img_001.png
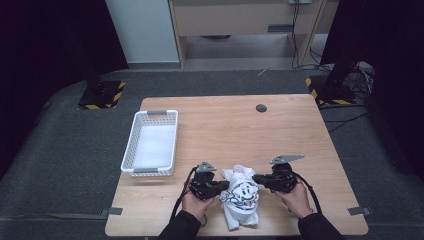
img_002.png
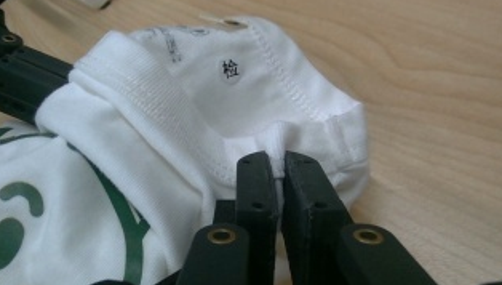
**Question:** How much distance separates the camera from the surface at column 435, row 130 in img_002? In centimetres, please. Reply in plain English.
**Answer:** Depth: 14.9 cm.

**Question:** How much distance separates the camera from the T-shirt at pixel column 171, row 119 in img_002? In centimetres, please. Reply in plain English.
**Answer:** I'd estimate 10.8 cm.

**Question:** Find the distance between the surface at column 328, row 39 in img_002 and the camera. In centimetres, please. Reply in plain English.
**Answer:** That's 19.7 cm.

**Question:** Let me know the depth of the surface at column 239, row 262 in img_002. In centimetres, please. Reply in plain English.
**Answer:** It's roughly 6.0 cm from the lens.

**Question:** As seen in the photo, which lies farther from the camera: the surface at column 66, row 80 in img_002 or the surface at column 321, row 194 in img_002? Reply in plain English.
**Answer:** I'd go with the surface at column 66, row 80 in img_002.

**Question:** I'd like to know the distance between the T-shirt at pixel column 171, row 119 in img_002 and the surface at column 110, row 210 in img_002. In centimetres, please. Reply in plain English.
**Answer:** About 3.3 cm, straight-line.

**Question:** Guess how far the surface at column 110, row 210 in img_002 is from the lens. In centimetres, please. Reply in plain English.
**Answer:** Roughly 9.4 cm from the viewpoint.

